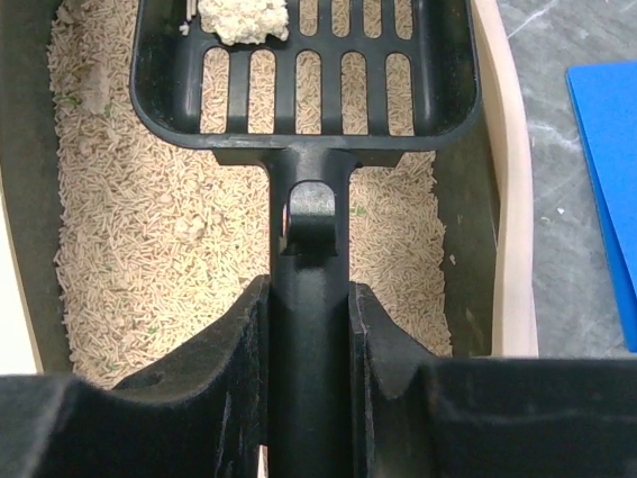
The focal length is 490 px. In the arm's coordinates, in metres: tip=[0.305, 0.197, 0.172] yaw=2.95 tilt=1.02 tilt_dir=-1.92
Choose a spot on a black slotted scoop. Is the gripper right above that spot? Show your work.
Black slotted scoop: at (309, 408)
Spot straight below the gripper: (318, 292)
Offset right in the image: about -0.008 m
Offset up in the image: about -0.027 m
Image right, in the arm's axes = (cos(yaw), sin(yaw)) = (cos(2.95), sin(2.95)) = (-0.982, 0.190)
Image up, in the arm's axes = (-sin(yaw), cos(yaw)) = (-0.190, -0.982)
Move = offset right * image right + offset up * image up = -0.008 * (-0.982, 0.190) + (-0.027) * (-0.190, -0.982) = (0.013, 0.025) m
Target = tip + move = (0.305, 0.197) + (0.013, 0.025) = (0.318, 0.222) m
Distance to move = sqrt(0.013^2 + 0.025^2) = 0.028 m
Lined up (within 0.02 m)? 0.028 >= 0.02, so no
